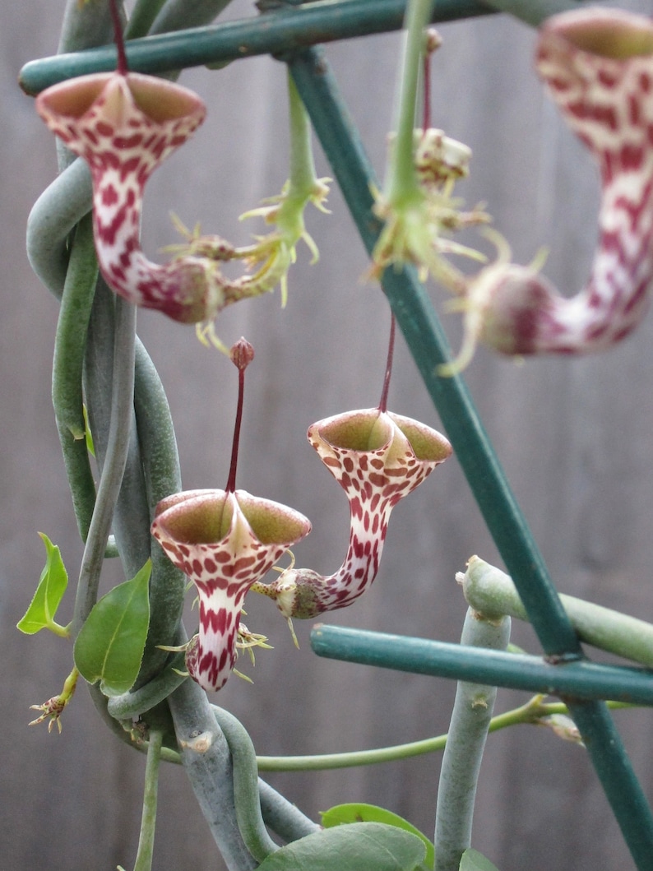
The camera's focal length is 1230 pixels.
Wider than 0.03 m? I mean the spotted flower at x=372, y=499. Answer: Nope.
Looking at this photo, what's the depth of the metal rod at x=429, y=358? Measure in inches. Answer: 6.1 in.
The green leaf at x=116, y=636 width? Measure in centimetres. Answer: 1.1 cm.
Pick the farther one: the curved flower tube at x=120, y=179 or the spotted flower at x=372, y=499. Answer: The spotted flower.
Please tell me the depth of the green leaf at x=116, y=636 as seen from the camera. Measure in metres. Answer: 0.201 m.
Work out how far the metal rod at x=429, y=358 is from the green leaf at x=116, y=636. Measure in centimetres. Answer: 7.8 cm.
